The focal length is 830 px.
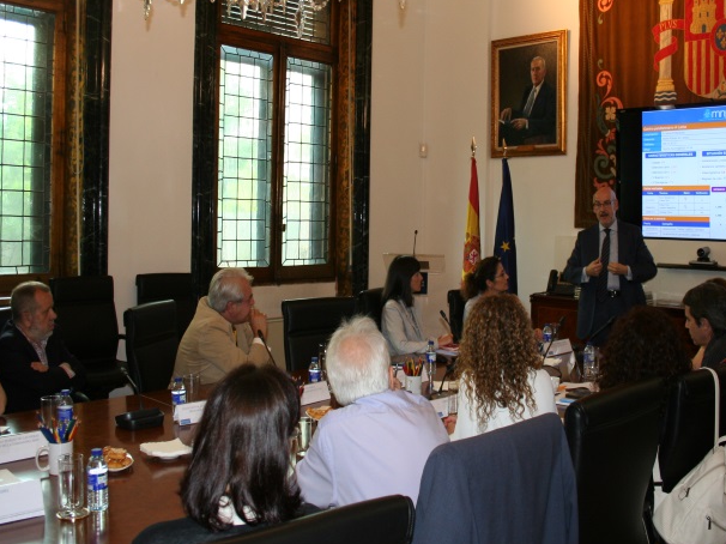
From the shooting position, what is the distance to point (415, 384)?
11.0 feet

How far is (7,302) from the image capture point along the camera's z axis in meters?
5.18

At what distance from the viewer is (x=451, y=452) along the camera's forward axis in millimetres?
1719

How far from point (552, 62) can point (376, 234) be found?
2.08 m

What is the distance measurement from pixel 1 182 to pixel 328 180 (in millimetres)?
2742

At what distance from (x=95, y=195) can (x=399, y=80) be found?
3091 millimetres

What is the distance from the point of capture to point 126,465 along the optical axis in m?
2.39

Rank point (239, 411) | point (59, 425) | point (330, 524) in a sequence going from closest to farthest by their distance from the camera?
point (330, 524)
point (239, 411)
point (59, 425)

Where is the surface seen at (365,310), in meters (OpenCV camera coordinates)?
(0.02, 0.23, 4.84)

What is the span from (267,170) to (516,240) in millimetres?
2198

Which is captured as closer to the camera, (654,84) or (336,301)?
(336,301)

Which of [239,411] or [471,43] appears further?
[471,43]

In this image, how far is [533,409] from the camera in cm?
258

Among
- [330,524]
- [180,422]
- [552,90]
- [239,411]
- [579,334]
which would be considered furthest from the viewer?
[552,90]

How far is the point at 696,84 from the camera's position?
19.1 ft

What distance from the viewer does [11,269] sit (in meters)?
5.32

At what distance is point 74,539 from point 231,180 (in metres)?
4.75

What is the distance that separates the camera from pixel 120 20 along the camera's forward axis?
18.1 ft

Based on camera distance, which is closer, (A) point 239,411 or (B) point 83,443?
(A) point 239,411

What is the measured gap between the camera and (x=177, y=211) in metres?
5.91

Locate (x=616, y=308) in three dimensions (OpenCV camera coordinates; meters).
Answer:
(1.58, 0.23, 5.09)

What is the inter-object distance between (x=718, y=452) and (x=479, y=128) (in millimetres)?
4993

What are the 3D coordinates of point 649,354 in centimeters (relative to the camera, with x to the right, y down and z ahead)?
(98, 28, 280)
